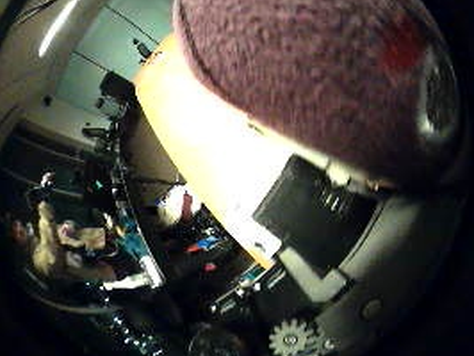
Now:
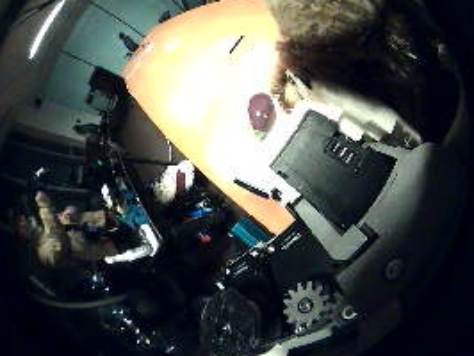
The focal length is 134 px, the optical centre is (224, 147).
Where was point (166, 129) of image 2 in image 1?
[173, 154]
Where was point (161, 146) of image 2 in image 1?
[168, 164]
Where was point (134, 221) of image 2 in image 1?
[134, 250]
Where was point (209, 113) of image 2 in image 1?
[224, 145]
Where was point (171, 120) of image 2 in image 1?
[180, 145]
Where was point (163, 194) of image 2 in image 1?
[167, 216]
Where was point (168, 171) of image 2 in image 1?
[175, 191]
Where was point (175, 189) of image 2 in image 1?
[181, 212]
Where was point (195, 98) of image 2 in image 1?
[208, 124]
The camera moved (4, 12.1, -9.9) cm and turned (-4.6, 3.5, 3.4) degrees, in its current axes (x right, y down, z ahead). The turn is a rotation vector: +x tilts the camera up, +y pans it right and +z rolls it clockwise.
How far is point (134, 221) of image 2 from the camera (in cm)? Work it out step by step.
In image 1: (134, 250)
Lens distortion: too large to triangulate
Depth ≈ 65.2 cm
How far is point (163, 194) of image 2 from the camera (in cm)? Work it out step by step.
In image 1: (167, 216)
Lens distortion: too large to triangulate
Depth ≈ 125.9 cm
